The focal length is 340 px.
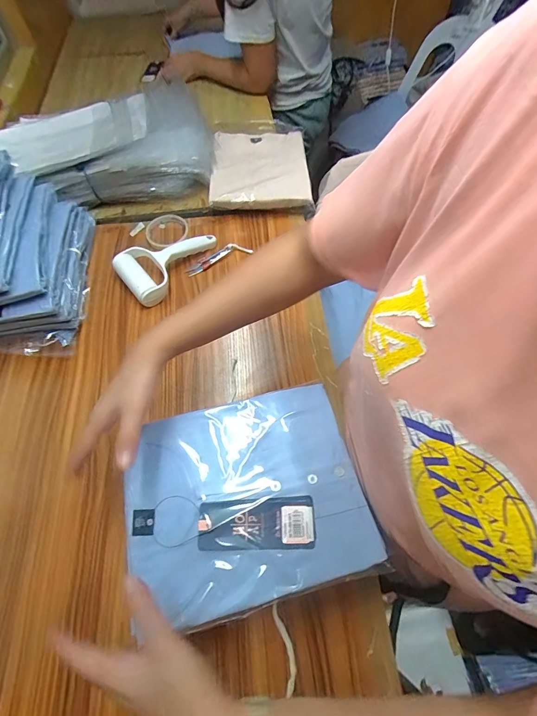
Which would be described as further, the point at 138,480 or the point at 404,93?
the point at 404,93

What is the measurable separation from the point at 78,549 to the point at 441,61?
2.22m

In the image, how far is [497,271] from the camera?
0.592ft

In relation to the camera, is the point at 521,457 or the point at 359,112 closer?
the point at 521,457

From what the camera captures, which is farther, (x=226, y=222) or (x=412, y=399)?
(x=226, y=222)

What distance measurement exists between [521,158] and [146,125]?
74.9 centimetres

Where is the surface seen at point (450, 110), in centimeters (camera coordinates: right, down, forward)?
(10.7, -14.5, 20.3)

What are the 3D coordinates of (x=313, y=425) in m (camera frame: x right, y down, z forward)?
(0.053, 0.080, 0.408)

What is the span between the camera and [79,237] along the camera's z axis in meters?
0.64

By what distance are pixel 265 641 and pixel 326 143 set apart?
1944mm

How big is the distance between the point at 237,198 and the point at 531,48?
57.2cm

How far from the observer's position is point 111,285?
638 millimetres

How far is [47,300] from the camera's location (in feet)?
1.76

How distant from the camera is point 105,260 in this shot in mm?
679

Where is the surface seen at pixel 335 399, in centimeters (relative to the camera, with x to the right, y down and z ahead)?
(10.5, 6.5, 54.6)

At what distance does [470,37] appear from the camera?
142.2 centimetres

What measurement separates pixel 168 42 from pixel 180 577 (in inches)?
55.46

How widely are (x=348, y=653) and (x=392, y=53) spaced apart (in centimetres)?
244.0

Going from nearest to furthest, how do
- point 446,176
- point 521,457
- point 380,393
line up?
point 521,457
point 446,176
point 380,393

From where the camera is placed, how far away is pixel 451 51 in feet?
5.11

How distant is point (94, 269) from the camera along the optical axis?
0.66 metres

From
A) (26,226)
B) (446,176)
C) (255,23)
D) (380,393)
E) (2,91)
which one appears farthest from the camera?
(2,91)

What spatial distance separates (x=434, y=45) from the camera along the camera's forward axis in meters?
1.51
